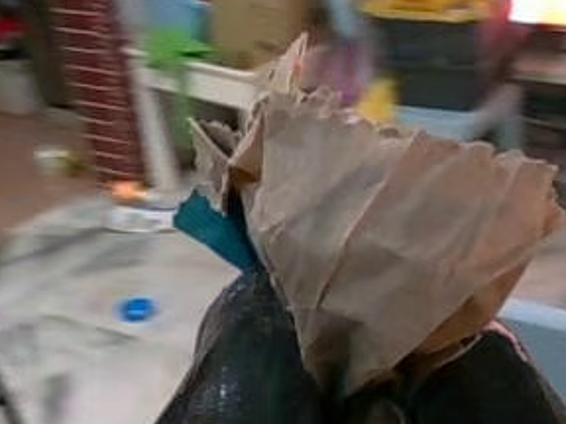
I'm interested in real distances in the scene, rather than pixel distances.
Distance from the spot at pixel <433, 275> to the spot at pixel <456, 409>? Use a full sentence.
The Euclidean distance from the spot at pixel <456, 409> to the spot at pixel <433, 275> measures 1 centimetre.
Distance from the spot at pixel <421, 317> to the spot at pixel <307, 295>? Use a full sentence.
The Euclidean distance from the spot at pixel <307, 295> to the spot at pixel <421, 317> measures 1 centimetre.
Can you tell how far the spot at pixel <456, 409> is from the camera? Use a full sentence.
Measured from the camera, the spot at pixel <456, 409> is 6 centimetres away.
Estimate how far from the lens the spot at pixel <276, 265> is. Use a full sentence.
As far as I can tell, the spot at pixel <276, 265> is 7 centimetres from the camera.
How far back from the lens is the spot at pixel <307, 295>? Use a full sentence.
The distance between the lens and the spot at pixel <307, 295> is 7 centimetres.
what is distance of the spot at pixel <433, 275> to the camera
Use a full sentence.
The camera sees the spot at pixel <433, 275> at a depth of 7 centimetres.
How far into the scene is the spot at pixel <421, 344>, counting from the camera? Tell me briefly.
The depth of the spot at pixel <421, 344> is 7 centimetres.
